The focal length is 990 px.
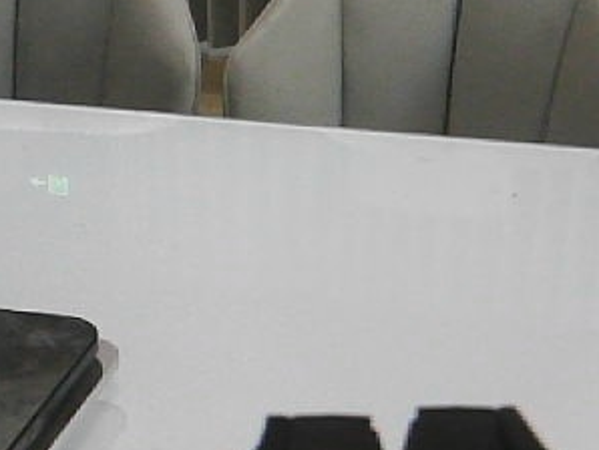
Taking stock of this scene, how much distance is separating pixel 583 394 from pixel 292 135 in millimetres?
434

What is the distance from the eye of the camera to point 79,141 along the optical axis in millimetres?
841

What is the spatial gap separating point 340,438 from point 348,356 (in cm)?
40.6

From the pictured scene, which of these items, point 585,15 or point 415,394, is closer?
point 415,394

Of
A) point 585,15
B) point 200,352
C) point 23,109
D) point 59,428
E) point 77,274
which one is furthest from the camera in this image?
point 585,15

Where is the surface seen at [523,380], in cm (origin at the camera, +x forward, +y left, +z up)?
(50.3, -11.5, -8.0)

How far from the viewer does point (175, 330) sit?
54.7 cm

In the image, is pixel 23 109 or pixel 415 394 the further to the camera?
pixel 23 109

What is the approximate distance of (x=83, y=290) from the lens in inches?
23.19

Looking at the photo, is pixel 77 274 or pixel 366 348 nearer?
pixel 366 348

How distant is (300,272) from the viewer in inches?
24.25

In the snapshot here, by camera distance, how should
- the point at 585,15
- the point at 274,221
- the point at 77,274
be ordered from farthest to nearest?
1. the point at 585,15
2. the point at 274,221
3. the point at 77,274

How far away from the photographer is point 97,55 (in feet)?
3.896

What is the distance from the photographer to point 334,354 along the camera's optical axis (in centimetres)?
52.4

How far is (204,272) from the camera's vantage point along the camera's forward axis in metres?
0.614

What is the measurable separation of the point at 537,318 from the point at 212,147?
1.181ft

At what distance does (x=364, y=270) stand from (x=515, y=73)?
0.570m

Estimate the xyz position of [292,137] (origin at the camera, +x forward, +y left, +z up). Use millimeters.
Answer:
(865, 6, 76)

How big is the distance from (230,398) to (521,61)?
29.05 inches

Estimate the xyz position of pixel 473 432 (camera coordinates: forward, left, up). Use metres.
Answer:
(0.120, -0.021, -0.025)

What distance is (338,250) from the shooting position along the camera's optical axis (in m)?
0.645

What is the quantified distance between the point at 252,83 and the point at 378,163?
1.107ft

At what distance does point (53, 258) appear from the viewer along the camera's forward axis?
2.065 feet
